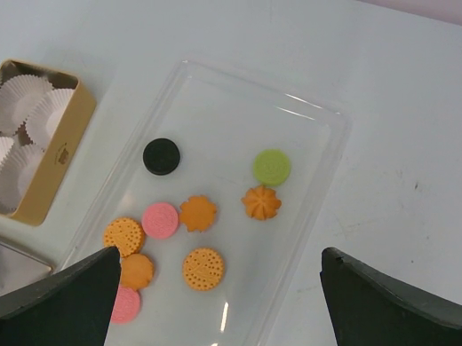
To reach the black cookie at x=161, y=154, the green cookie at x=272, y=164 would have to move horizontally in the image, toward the left.
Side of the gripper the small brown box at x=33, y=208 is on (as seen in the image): left
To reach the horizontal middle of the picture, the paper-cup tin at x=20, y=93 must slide right.
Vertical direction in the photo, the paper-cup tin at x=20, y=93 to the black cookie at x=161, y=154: down.
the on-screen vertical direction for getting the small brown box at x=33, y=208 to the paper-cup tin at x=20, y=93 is up
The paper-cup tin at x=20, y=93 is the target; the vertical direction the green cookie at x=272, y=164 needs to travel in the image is up.
